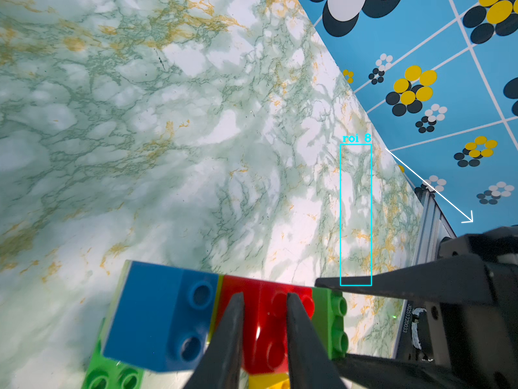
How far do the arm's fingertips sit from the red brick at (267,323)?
about 0.3 inches

